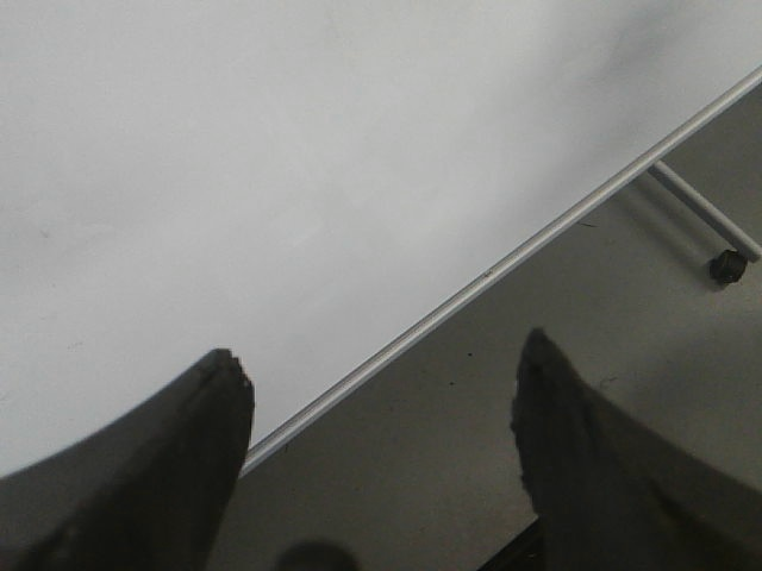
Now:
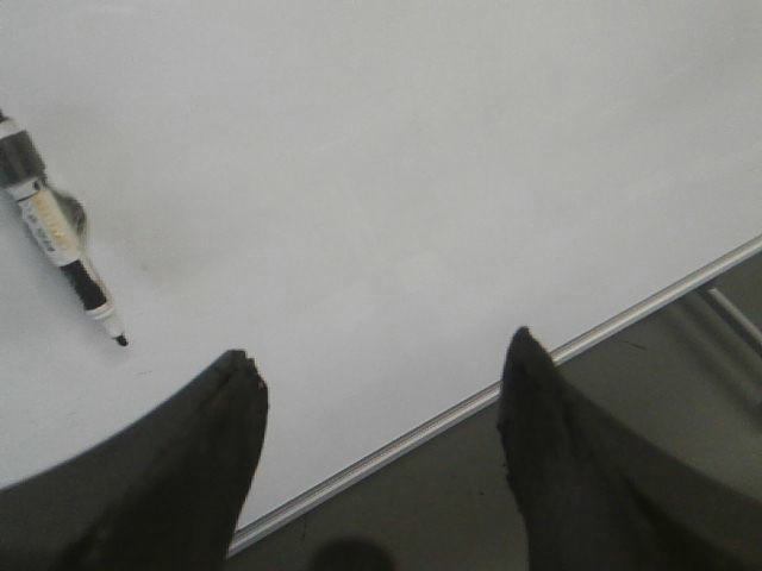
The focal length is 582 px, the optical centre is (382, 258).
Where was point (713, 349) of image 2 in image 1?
[655, 222]
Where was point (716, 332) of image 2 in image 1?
[657, 205]
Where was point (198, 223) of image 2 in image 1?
[96, 178]
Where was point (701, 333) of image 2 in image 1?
[643, 208]
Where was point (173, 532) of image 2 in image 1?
on the gripper
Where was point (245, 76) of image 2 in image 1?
out of view
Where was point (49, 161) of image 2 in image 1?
out of view
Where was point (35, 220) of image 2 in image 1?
out of view
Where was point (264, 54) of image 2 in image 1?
out of view
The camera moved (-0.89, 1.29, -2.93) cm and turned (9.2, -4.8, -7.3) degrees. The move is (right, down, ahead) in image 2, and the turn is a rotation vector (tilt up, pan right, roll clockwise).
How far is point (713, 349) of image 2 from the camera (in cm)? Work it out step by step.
Same point in image 1: (655, 222)
Lens distortion: small
Without the rotation = (655, 222) rotated by (-9.2, 4.8, 7.3) degrees = (716, 356)
Disparity in y = 356 - 349 = 7 px, too small to triangulate
Depth ≈ 126.9 cm
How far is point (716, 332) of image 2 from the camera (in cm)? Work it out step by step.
Same point in image 1: (657, 205)
Lens distortion: small
Without the rotation = (657, 205) rotated by (-9.2, 4.8, 7.3) degrees = (719, 339)
Disparity in y = 339 - 332 = 7 px, too small to triangulate
Depth ≈ 128.6 cm
